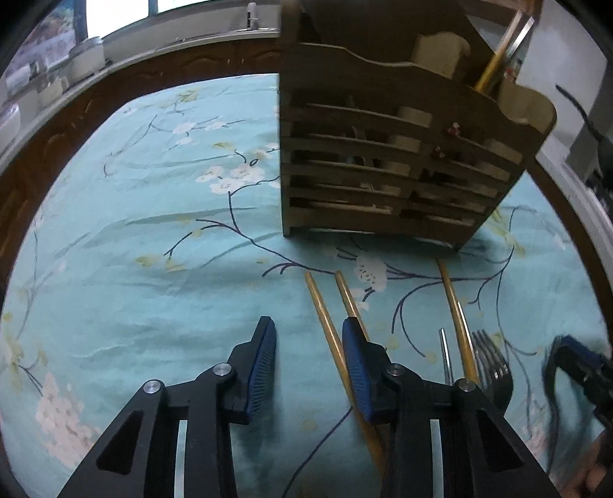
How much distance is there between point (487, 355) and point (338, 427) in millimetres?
109

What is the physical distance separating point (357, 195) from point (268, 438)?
0.438ft

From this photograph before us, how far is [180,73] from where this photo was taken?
84.3cm

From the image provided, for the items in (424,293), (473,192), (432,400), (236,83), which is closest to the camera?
(432,400)

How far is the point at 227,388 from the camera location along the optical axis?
6.5 centimetres

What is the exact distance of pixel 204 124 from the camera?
239mm

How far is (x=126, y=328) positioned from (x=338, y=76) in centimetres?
16.3

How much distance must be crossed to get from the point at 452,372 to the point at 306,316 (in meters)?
0.094

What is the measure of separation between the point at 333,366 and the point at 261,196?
0.124 meters

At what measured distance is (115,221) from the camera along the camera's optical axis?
150 millimetres

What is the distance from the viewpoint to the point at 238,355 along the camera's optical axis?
0.272ft

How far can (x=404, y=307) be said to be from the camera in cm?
13.3

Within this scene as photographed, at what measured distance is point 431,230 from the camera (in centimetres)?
14.9

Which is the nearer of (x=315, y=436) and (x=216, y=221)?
(x=315, y=436)

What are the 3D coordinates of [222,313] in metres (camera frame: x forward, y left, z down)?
(0.122, 0.045, 0.034)

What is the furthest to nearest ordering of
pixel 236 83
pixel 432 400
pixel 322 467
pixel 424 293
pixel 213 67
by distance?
pixel 213 67
pixel 236 83
pixel 424 293
pixel 322 467
pixel 432 400

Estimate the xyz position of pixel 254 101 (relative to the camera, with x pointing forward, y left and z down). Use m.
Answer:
(0.282, 0.071, -0.202)

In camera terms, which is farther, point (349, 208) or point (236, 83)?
point (236, 83)

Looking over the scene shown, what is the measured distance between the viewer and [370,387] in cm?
6.9

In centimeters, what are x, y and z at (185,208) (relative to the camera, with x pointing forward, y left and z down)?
(16.1, 8.9, -3.1)

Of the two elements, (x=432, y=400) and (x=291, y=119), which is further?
(x=291, y=119)

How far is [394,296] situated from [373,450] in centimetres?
8.9

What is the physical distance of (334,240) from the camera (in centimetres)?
15.5
